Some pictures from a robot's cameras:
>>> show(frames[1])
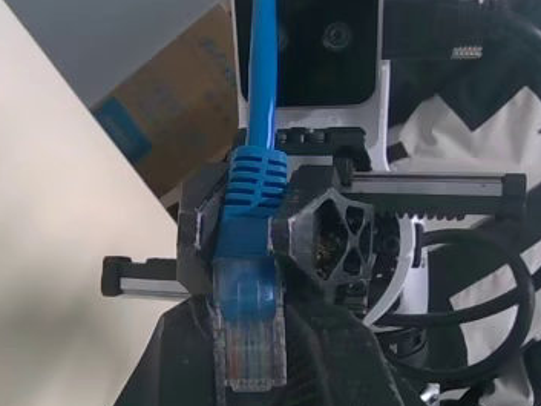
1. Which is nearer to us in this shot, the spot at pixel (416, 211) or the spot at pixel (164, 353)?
The spot at pixel (164, 353).
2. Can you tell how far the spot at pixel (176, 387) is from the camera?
6.8 centimetres.
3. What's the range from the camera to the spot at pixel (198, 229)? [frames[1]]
10.0 centimetres.
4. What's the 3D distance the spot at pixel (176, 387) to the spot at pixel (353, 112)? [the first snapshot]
13.8 centimetres.
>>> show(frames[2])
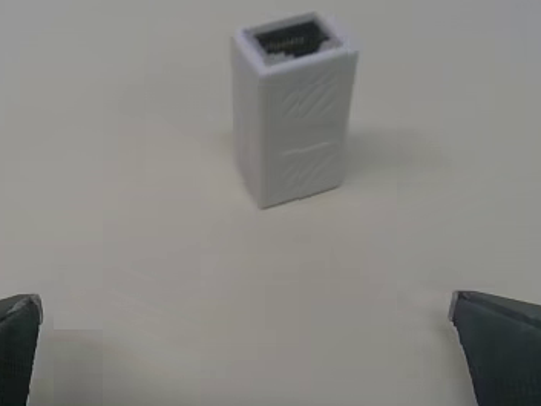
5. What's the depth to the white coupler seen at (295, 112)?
11.2 centimetres.
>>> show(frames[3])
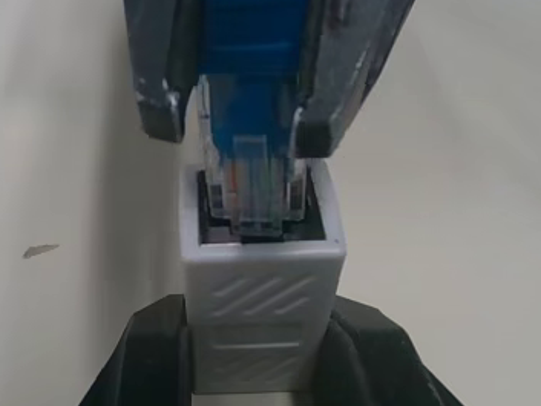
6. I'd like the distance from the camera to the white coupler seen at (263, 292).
7.7 centimetres.
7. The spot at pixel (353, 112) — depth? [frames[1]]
19.2 centimetres.
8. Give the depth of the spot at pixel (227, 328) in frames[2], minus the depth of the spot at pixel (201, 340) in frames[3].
2.6 centimetres.
